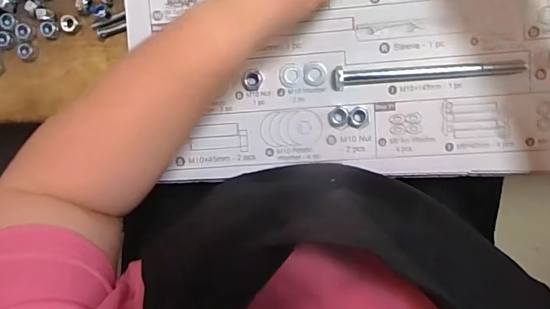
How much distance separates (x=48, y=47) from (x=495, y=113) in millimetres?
408

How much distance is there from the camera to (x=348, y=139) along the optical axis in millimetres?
386

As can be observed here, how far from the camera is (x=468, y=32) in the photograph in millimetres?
365

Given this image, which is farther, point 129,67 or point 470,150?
point 470,150

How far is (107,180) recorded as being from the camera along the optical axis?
0.287 metres

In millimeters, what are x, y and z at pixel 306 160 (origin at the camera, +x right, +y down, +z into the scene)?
(28, 5, 390)

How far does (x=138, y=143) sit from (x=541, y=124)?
0.316 m

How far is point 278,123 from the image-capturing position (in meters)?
0.390

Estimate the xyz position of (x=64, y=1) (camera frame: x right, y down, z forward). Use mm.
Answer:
(-195, -142, 412)

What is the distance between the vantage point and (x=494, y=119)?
1.216ft

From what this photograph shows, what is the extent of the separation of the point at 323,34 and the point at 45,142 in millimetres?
231

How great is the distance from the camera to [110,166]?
0.943ft

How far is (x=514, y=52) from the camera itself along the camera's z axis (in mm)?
361

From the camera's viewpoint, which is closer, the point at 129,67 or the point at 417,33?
the point at 129,67

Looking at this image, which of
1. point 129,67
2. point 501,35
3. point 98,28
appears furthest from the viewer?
point 98,28

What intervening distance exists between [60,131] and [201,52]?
104mm

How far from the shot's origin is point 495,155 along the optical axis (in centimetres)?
37.5

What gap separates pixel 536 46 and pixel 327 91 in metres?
0.170

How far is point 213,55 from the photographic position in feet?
0.949

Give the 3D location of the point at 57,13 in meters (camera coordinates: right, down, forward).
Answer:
(-0.203, -0.131, 0.413)

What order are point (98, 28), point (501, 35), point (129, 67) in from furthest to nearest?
1. point (98, 28)
2. point (501, 35)
3. point (129, 67)

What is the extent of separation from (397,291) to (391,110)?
0.183 metres

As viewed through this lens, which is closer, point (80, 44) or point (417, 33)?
point (417, 33)
